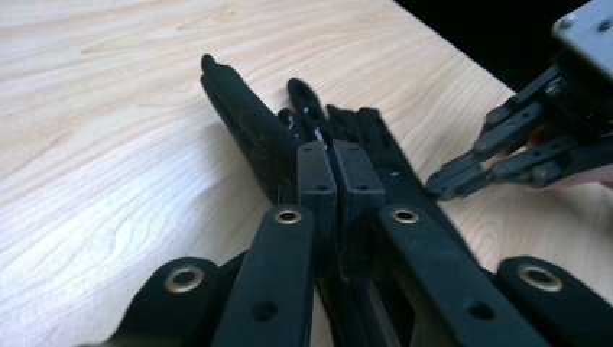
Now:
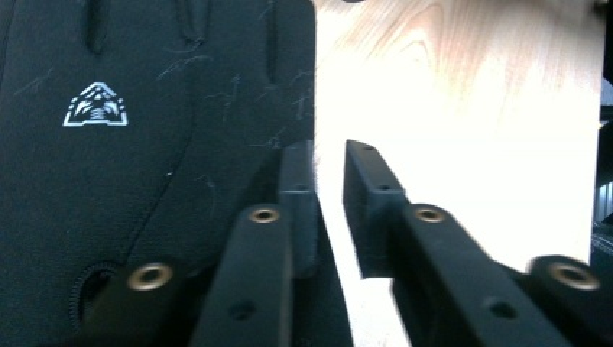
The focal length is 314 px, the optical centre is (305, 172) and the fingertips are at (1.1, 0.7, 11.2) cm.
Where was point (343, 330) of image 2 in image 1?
out of view
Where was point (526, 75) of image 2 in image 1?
[570, 262]
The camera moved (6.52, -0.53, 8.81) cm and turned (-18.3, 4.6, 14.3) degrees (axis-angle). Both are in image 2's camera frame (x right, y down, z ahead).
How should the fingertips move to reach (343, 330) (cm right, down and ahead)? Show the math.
Match in image 1: out of view, so can't triangulate
Depth ≈ 8.7 cm
Right of the camera = (x − centre x) × depth / focal length = (343 − 305) × 8.7 / 314 = 1.1 cm
Down from the camera = (y − centre y) × depth / focal length = (330 − 172) × 8.7 / 314 = 4.4 cm
Offset = (right, down, depth) − fingertips = (1.1, 4.4, 8.7) − (1.1, 0.7, 11.2) = (0.0, 3.7, -2.5) cm
Between the fingers? no
